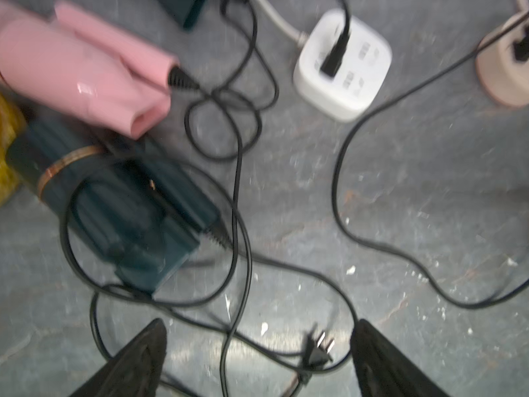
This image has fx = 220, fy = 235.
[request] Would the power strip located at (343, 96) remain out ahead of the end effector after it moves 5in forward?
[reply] yes
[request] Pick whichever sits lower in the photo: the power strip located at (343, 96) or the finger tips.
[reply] the finger tips
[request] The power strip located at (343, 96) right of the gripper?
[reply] yes
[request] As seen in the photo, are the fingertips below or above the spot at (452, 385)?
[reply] above
